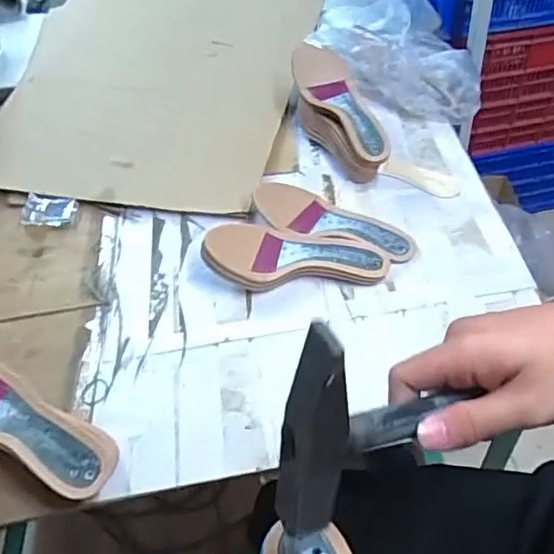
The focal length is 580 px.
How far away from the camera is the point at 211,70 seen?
3.131 ft

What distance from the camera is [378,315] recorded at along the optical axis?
0.732 metres

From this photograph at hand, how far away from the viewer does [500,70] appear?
1.395 meters

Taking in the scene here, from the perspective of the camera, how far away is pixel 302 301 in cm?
75.0

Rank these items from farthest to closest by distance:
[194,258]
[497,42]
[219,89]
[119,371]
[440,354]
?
[497,42]
[219,89]
[194,258]
[119,371]
[440,354]

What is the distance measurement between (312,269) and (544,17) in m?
1.030

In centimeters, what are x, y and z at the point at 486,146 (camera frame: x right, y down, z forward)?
(60.7, -37.9, 158.1)

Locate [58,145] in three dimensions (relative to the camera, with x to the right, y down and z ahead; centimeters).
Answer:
(-35.3, -22.2, 97.8)

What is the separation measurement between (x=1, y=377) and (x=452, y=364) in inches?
20.29

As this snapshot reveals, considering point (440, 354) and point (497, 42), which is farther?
point (497, 42)

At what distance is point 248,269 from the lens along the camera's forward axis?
0.743 meters

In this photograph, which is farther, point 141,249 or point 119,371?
point 141,249

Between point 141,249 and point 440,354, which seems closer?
point 440,354

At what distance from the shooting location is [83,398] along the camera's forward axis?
0.704m

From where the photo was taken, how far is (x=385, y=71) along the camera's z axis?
0.931m

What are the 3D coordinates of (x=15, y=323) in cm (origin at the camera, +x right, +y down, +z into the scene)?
(-32.9, 5.3, 79.0)

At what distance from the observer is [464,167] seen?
0.893m

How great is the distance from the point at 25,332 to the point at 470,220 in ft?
2.026

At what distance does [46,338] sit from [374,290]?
0.417 metres

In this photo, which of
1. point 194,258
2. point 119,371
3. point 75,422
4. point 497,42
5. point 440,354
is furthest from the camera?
point 497,42

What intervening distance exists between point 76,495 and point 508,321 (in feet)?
1.485

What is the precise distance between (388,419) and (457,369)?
0.049 m

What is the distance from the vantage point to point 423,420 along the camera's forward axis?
325mm
